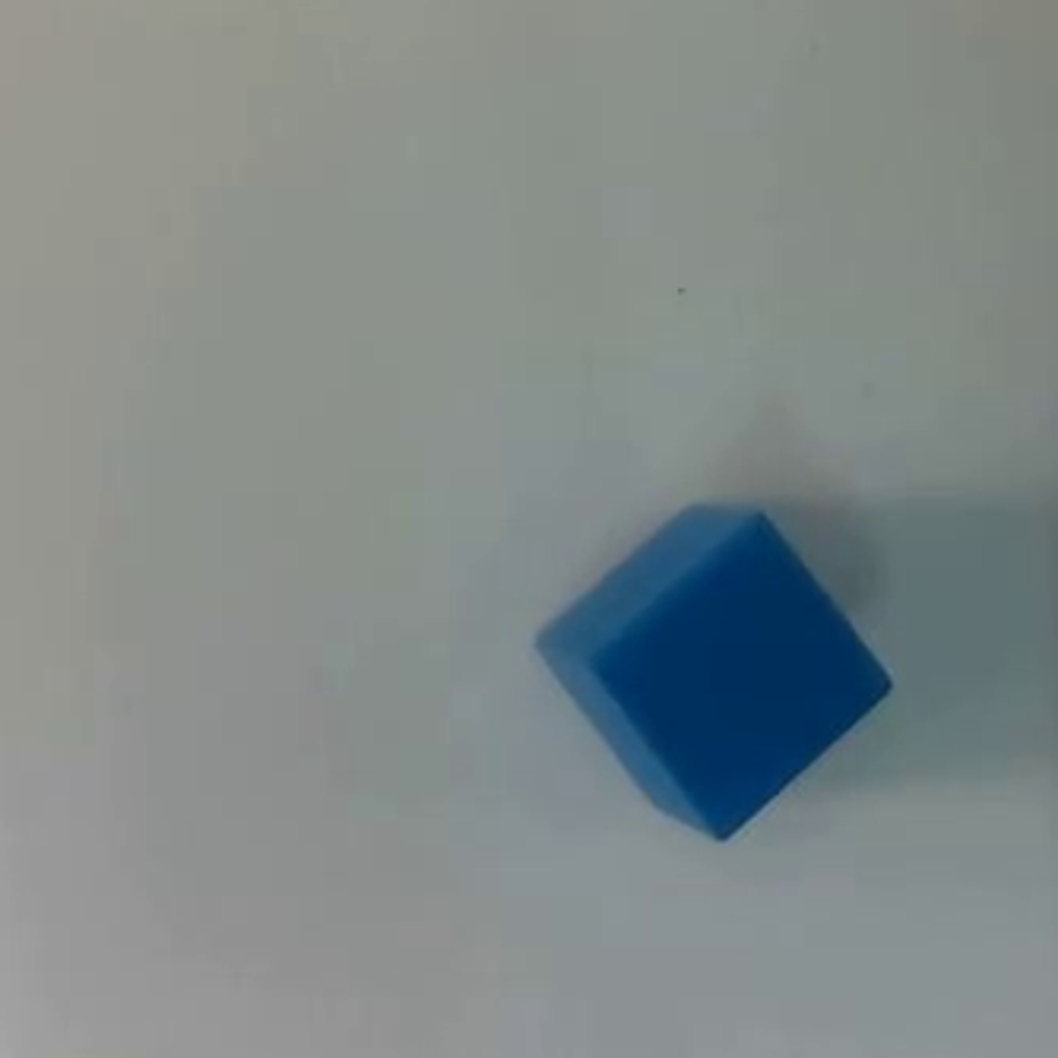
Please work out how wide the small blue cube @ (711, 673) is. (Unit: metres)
0.036
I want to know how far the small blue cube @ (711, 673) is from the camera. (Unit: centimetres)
24.4
